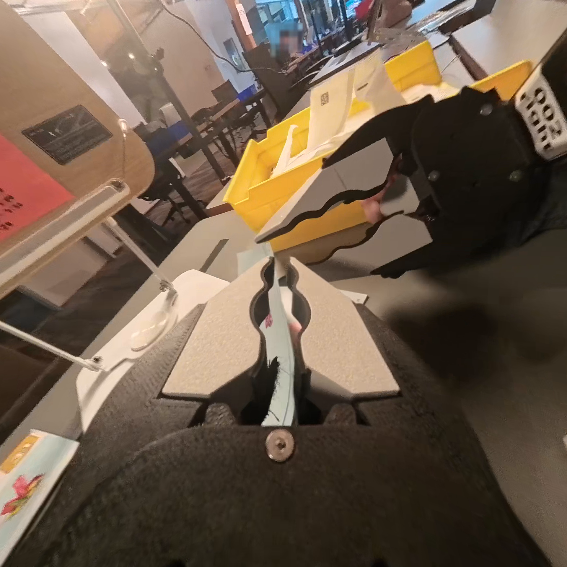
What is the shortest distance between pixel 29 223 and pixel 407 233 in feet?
1.088

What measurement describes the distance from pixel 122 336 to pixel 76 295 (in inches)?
143.78

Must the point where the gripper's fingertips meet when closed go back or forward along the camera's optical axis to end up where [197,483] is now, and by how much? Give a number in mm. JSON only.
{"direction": "back", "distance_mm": 107}

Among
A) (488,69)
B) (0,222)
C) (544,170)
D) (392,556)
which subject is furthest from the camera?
(488,69)

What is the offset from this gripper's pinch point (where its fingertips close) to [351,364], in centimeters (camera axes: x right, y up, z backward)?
(2.0, -4.0, 8.0)

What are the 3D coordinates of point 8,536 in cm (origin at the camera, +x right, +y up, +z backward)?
(-24.0, -22.0, -20.7)

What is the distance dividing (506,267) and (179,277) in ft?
1.397

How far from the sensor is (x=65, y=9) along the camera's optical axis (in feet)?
12.159

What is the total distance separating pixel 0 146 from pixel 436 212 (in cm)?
37.8

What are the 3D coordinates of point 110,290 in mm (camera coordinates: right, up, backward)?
(-1923, -80, -2636)

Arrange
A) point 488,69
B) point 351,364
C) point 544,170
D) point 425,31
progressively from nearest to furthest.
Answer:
point 351,364 < point 544,170 < point 488,69 < point 425,31

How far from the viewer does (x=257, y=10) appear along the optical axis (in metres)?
4.555

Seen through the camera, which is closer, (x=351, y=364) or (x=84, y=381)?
(x=351, y=364)

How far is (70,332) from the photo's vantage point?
234.8cm

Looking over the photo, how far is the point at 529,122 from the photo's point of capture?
0.122 metres

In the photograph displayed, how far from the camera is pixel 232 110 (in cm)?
240.5

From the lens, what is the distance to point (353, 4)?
3.787m

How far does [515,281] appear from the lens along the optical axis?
6.77 inches

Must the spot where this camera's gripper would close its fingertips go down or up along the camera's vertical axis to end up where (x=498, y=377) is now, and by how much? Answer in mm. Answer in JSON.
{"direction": "down", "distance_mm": 70}

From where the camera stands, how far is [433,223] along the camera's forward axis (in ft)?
0.470

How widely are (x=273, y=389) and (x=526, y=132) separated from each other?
225 millimetres

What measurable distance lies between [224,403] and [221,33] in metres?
7.284

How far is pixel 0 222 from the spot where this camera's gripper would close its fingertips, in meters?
0.269

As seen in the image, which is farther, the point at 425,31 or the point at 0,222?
the point at 425,31

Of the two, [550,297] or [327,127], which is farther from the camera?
[327,127]

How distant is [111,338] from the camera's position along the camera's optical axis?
1.226ft

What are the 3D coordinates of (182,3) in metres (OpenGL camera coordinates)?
(-1.982, 5.490, -4.662)
